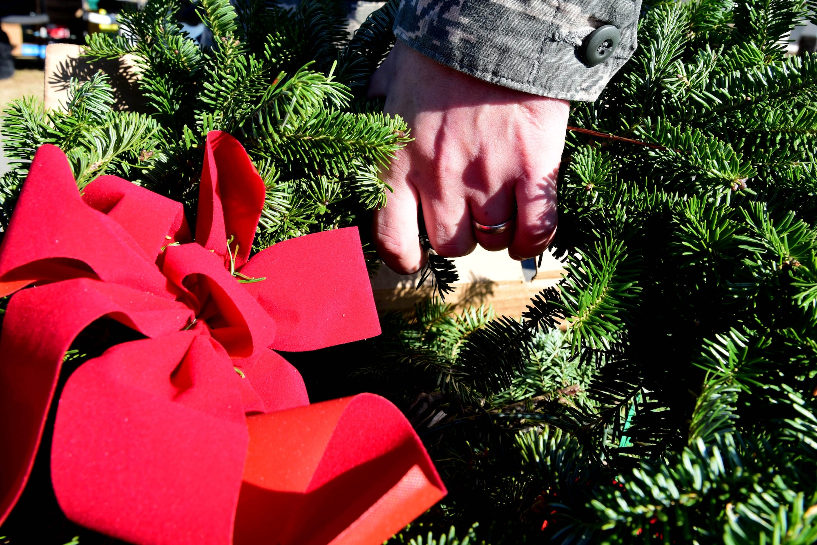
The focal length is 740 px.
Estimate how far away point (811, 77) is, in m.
0.38
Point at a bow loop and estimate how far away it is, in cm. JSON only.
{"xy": [228, 199], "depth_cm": 34.7}
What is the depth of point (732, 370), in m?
0.31
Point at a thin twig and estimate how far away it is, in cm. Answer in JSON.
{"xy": [614, 137], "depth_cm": 40.8}
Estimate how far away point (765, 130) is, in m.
0.41
